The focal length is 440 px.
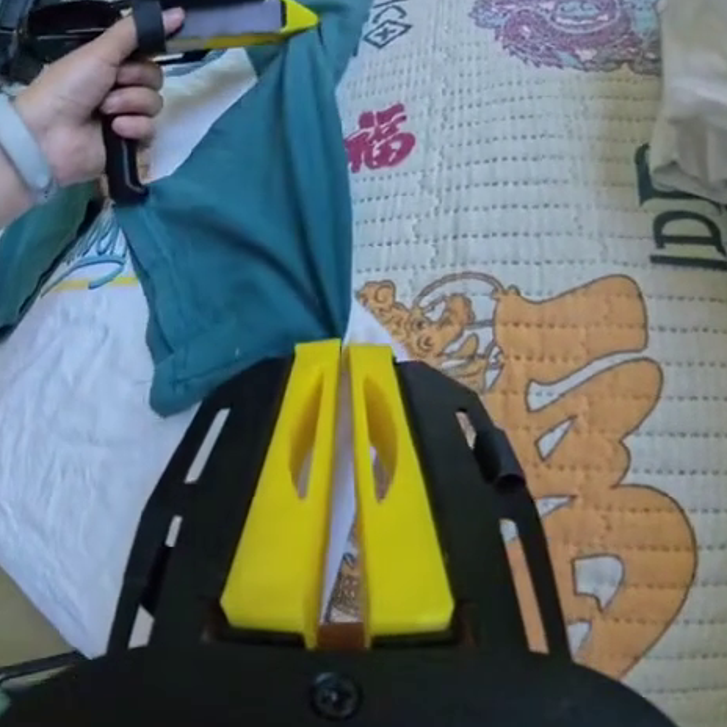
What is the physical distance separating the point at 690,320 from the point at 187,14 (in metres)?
0.28

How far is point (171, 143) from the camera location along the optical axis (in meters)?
0.27

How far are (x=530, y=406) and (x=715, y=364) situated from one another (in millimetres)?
68

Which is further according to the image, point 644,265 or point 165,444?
point 165,444

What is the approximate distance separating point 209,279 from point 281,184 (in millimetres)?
59

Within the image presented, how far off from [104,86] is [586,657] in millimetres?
324

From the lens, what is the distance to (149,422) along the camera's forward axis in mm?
207

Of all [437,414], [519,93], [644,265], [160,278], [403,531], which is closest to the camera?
[403,531]

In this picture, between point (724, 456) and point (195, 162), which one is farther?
point (195, 162)

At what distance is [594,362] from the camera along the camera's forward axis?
13.7 centimetres

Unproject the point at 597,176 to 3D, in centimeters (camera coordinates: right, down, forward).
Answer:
(9.4, -7.4, 15.2)

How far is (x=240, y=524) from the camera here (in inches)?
2.79

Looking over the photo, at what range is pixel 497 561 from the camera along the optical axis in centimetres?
6.6

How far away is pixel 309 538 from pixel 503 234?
0.14 meters

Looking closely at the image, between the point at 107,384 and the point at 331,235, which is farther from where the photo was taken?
the point at 107,384

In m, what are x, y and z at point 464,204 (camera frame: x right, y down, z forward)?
(0.041, -0.064, 0.169)

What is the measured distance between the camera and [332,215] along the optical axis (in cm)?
18.3

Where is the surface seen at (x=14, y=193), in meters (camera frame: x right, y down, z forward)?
(-0.183, -0.089, 0.177)

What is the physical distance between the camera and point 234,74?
0.880 feet

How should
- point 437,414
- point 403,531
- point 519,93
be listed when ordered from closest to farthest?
point 403,531 → point 437,414 → point 519,93

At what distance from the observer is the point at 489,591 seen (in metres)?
0.06

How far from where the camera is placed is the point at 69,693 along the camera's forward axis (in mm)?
39

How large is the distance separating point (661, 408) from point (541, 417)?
0.04 m
